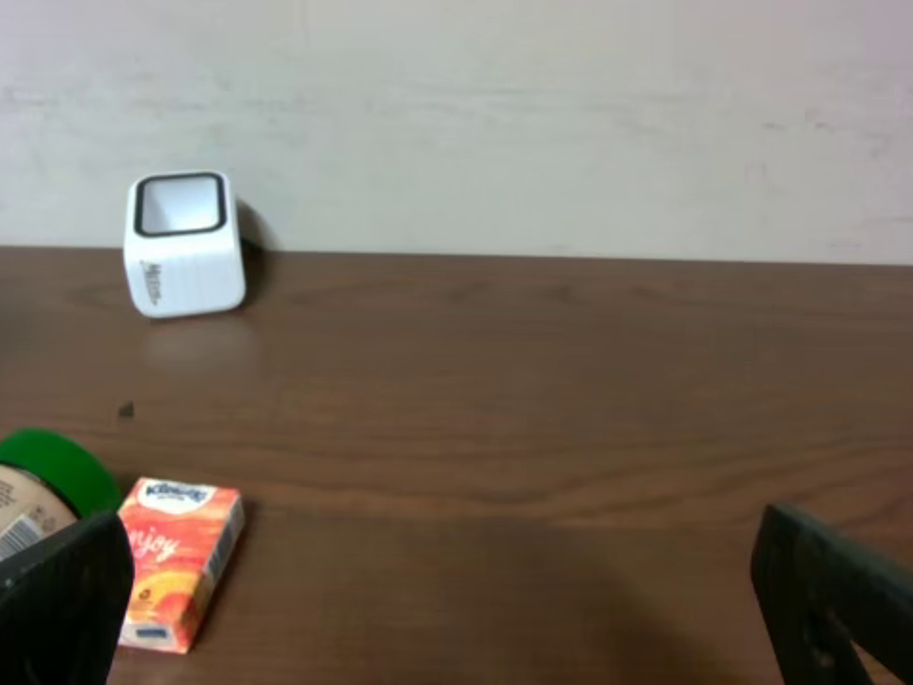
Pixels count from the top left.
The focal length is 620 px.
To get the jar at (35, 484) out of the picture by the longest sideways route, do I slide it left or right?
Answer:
right
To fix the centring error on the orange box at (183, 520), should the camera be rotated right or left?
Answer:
left
